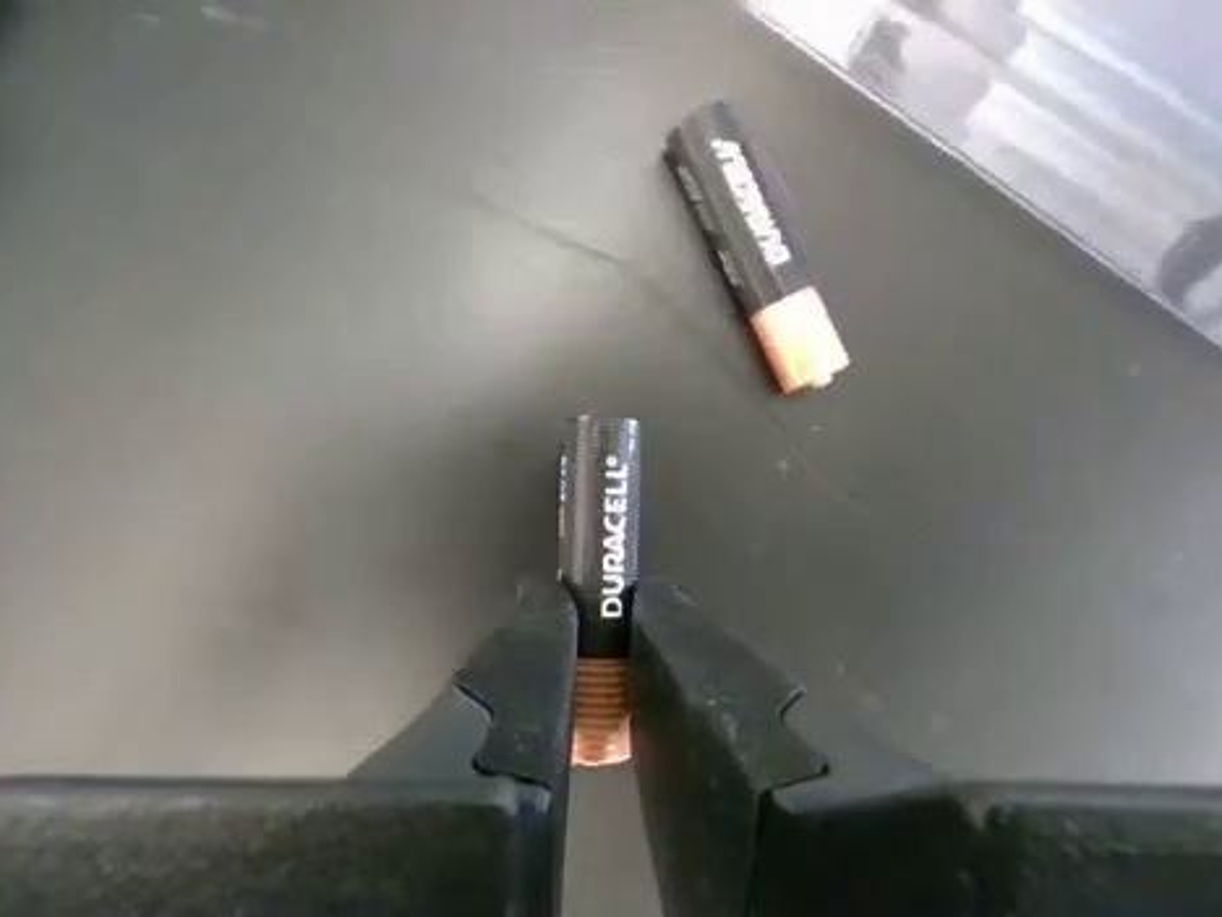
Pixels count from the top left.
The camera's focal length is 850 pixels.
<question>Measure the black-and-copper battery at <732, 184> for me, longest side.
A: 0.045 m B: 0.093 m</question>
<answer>A</answer>
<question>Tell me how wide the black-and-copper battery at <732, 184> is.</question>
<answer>0.012 m</answer>
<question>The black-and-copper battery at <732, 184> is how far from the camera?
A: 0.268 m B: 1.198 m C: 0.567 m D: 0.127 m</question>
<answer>D</answer>
